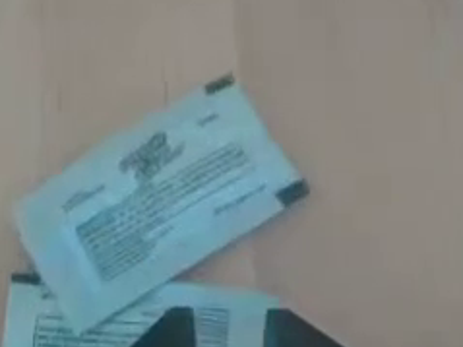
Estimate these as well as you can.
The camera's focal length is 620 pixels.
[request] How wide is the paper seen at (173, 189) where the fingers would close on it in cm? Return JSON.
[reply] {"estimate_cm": 3.5}
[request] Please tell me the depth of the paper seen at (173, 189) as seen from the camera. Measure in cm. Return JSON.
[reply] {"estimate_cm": 14.5}
